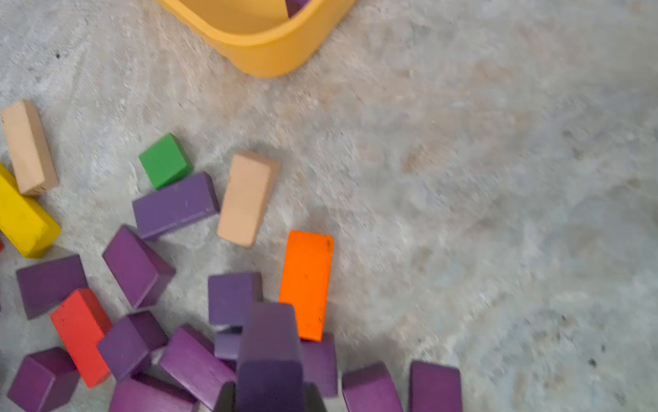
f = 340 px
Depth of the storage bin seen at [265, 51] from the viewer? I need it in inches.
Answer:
Estimated at 8.3 inches.
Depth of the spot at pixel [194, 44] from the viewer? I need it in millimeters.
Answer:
I'd estimate 272 millimeters.
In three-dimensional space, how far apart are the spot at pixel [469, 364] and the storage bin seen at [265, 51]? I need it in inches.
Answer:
approx 8.8 inches
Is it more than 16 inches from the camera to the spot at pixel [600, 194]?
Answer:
No
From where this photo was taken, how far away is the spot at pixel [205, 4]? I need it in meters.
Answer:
About 0.270 meters.
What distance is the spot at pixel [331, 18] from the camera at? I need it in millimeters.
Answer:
The camera is 233 millimeters from the spot at pixel [331, 18].
